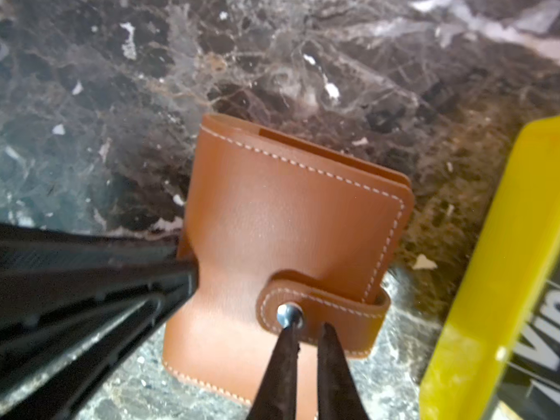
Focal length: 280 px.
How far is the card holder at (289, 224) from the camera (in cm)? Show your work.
Actual size ≈ 7.5 cm
Edges: (186, 248), (388, 296)
Size in the image = √((388 - 186)² + (296 - 248)²) = 208 px
Distance from the camera = focal length × actual size / size in the image = 280 × 7.5 / 208 = 10.1 cm
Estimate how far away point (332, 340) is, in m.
0.08
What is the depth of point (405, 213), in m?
0.09
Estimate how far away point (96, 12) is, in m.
0.11
